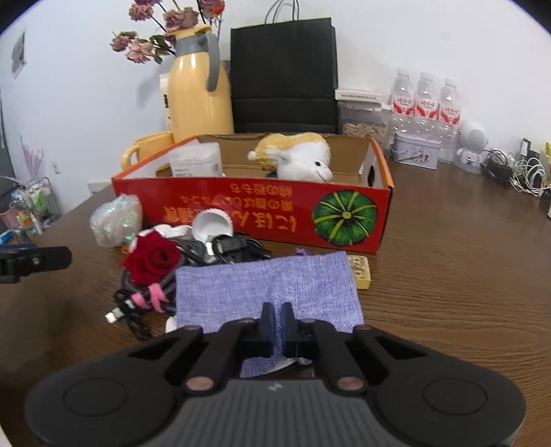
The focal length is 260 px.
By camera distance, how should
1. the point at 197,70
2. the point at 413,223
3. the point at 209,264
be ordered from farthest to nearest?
the point at 197,70
the point at 413,223
the point at 209,264

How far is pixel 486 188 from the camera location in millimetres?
407

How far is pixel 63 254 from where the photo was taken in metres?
0.153

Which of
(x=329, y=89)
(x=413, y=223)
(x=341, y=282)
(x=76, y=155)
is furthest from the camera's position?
(x=76, y=155)

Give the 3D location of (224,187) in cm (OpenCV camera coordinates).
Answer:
(-5.1, -5.8, 23.8)

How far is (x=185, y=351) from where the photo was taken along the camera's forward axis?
0.072m

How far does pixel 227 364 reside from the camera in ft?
0.221

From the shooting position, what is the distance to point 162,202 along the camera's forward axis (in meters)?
0.271

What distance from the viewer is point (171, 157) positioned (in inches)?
11.87

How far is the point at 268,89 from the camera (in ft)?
1.708

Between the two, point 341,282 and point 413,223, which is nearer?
point 341,282

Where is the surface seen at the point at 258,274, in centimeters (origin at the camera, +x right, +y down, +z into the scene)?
(-1.3, 1.9, 18.4)

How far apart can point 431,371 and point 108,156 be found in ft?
4.172

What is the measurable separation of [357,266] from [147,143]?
50.3 cm

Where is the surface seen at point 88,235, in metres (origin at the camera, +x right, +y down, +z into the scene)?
(-0.282, -0.020, 0.307)

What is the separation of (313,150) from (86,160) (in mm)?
1271

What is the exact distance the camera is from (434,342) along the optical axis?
0.509ft

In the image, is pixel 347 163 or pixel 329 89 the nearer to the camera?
pixel 347 163

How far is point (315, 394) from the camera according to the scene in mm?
52

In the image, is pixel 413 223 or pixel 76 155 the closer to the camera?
pixel 413 223

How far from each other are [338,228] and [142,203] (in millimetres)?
230

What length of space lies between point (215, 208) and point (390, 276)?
0.183m

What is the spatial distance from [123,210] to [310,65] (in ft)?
1.575
